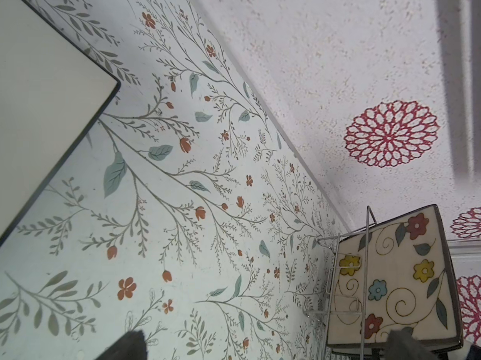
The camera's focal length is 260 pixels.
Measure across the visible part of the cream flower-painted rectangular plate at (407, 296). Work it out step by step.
Actual size ≈ 20.3 cm
Opposite edges: (334, 280), (455, 277)
Size in pixels = √((455 - 334)² + (280 - 277)²) = 121 px
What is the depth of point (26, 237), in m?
0.17
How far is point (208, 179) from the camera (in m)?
0.32
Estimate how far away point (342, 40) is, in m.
0.39
